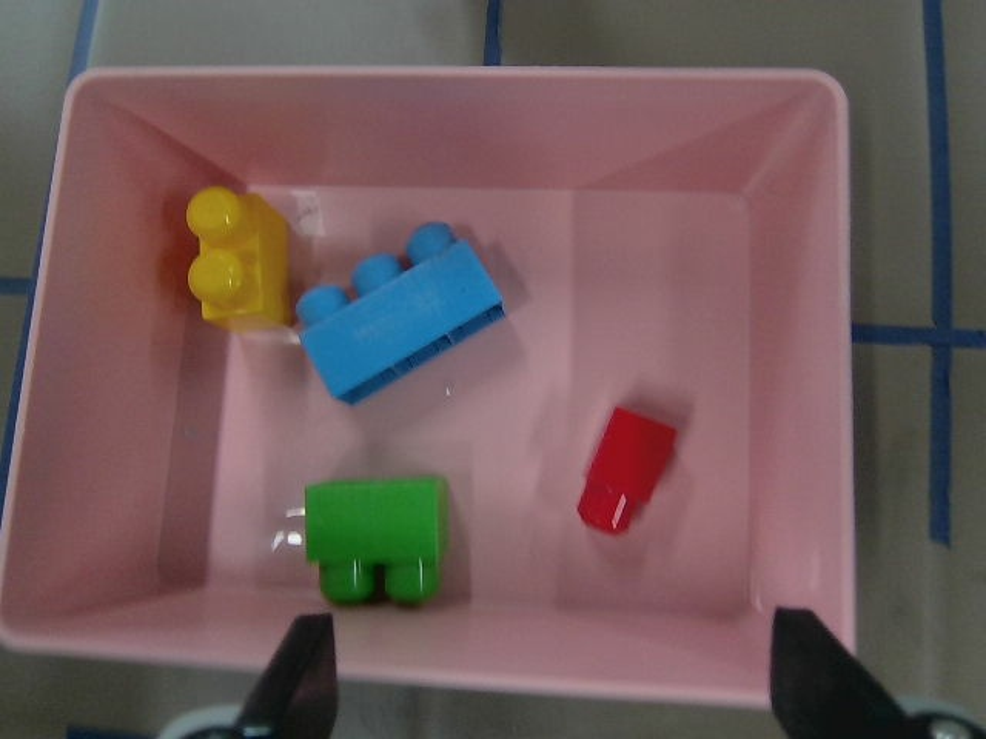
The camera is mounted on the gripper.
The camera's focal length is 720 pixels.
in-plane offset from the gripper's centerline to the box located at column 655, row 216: Right 0.07 m, then up 0.12 m
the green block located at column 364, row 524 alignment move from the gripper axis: Left 0.08 m, then down 0.04 m
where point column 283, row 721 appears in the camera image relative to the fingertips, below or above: Below
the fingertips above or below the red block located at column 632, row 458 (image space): Below
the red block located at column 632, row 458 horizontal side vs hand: Right
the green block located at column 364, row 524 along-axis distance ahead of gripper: 0.19 m
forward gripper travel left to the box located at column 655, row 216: 0.25 m
